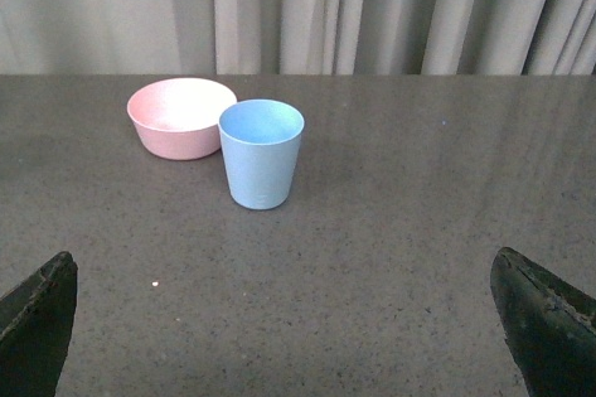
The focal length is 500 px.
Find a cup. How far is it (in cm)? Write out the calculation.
Pixel: (261, 129)
Edges: (262, 100), (262, 208)
Apparent span = 208 - 100 = 108 px
Actual span ≈ 10.2 cm
Depth = focal length * actual span / apparent span = 500 * 10.2 / 108 = 47.2 cm
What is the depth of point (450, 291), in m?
0.39
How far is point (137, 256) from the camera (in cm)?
42.0
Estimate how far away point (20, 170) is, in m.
0.52
